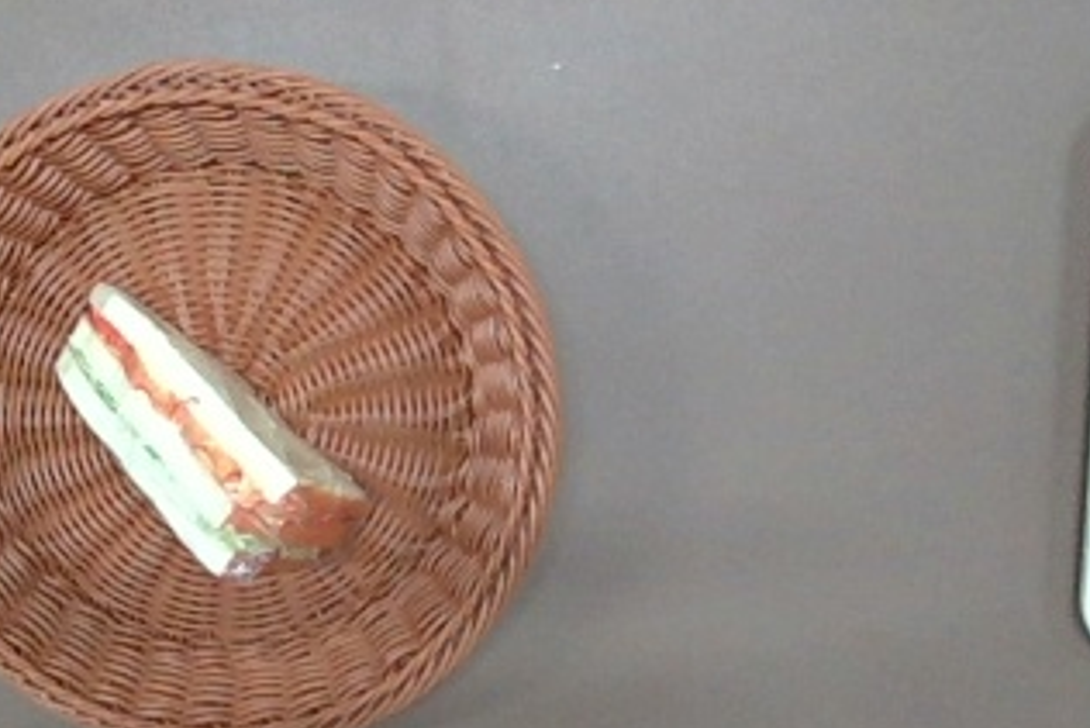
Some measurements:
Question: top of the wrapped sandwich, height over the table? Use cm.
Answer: It reaches 12.8 cm.

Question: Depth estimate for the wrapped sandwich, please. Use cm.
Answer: Maybe 52.2 cm.

